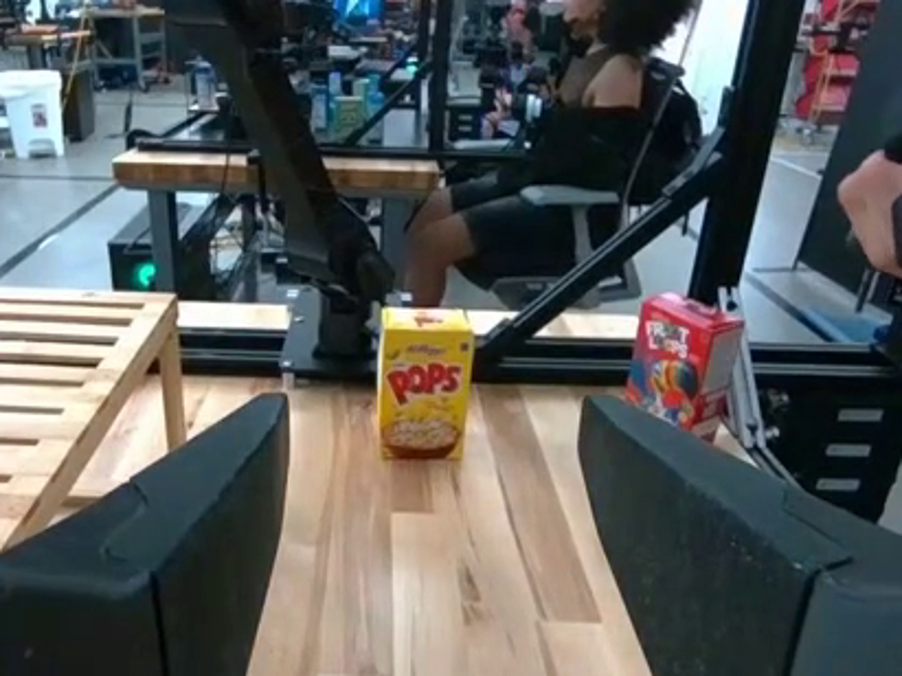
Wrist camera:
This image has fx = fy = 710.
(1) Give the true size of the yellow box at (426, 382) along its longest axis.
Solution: 125 millimeters.
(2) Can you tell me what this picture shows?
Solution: It shows a robot gripper's view of a wooden workbench with small cereal boxes on it, in a busy workshop or lab.
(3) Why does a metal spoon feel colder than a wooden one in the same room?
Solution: Metal conducts heat away from your hand faster than wood does.
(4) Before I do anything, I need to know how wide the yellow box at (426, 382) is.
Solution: 75 millimeters.
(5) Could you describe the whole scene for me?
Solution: Two dark gripper fingers reach over a wooden tabletop that holds a yellow Pops box, a red Froot Loops box and a slatted wooden rack. Behind the table are a black metal frame and a robot arm. Further back, someone sits in an office chair among cluttered workbenches, and another person's hand shows at the right edge.
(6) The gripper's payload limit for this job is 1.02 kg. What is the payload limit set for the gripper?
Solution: The payload limit is 1.02 kg.
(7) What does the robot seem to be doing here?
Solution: It seems to be getting ready to pick up a small cereal box from the table.
